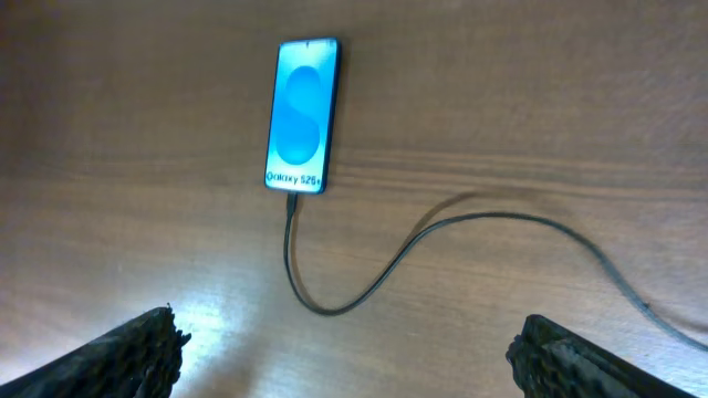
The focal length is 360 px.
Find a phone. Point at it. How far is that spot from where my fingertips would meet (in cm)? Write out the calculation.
Where the fingertips would meet: pixel (350, 329), depth ≈ 9.5 cm
Phone: pixel (308, 56), depth ≈ 37.4 cm
Forward = object depth - fingertip depth = 37.4 - 9.5 = 27.9 cm
Right of the fingertips ≈ -4.4 cm
Down from the fingertips ≈ -18.2 cm
Straight-line distance = √(forward² + right² + down²) = √(27.9² + (-4.4)² + (-18.2)²) = 33.6 cm
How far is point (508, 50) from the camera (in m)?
0.304
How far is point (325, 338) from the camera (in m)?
0.367
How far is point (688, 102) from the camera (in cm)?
25.4
